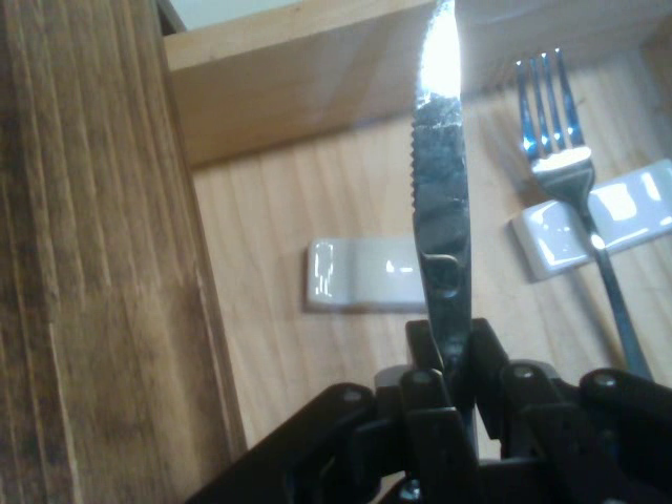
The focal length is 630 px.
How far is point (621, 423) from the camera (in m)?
0.129
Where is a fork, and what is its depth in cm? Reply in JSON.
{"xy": [561, 163], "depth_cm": 30.2}
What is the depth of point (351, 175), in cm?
32.9
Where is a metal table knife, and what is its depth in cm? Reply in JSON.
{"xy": [439, 163], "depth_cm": 16.1}
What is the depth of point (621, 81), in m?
0.329
